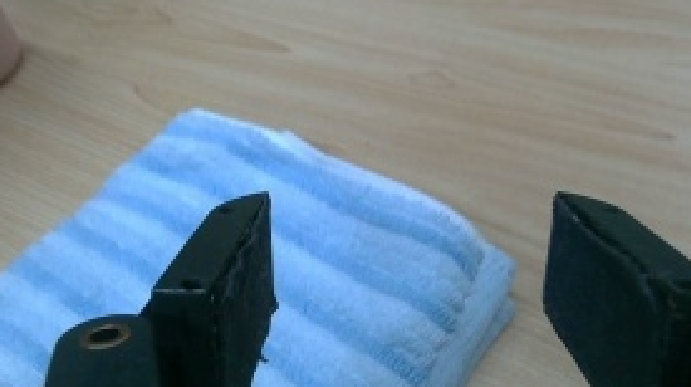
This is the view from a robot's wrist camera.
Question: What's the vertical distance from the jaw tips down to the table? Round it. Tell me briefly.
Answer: I'd estimate 0.07 meters.

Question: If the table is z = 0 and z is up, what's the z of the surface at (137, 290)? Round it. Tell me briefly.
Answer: Its height is 0.02 meters.

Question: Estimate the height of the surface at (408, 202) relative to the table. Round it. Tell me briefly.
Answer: Its height is 0.03 meters.

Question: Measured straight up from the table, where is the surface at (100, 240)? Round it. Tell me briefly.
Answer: It's 0.02 meters up.

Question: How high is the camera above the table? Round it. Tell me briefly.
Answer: It's 0.16 meters up.

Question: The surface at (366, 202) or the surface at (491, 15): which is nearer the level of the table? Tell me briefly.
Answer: The surface at (491, 15) is lower.

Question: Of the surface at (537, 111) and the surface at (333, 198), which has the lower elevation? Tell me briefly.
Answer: It's the surface at (537, 111).

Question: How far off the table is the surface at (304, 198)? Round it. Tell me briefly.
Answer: Its height is 0.02 meters.

